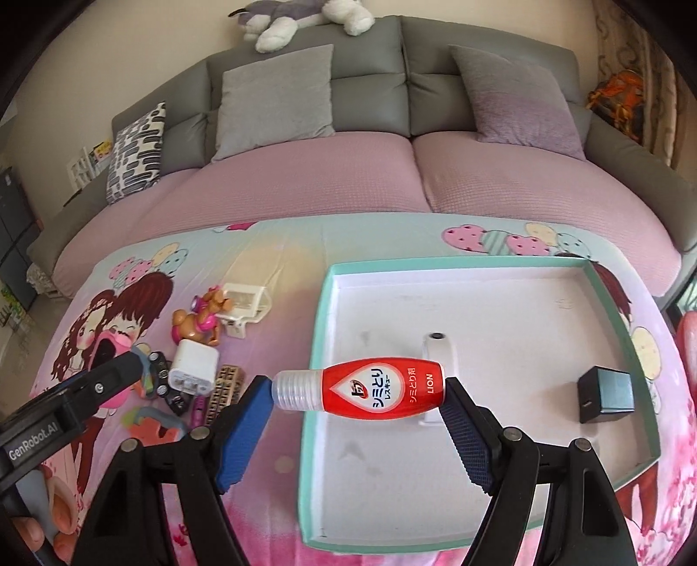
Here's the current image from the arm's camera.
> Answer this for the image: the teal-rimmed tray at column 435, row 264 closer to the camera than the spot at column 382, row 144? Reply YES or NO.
YES
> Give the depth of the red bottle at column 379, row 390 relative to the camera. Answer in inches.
I'd say 4.1 in.
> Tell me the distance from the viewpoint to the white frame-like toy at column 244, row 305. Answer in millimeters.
I'd say 245 mm.
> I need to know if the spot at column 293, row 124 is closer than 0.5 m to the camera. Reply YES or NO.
NO
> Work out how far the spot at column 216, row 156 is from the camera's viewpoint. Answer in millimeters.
It's about 680 mm away.
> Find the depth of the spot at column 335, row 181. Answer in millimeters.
Looks like 453 mm.
